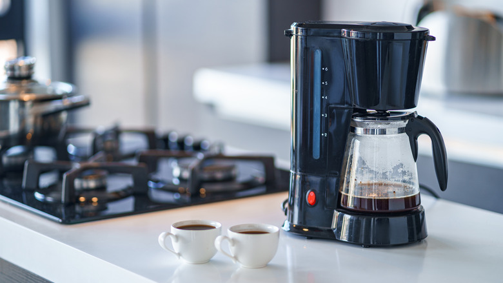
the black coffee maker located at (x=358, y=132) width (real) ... 0.2 m
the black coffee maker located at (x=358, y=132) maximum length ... 0.3 m
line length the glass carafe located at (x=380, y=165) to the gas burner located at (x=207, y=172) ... 0.4 m
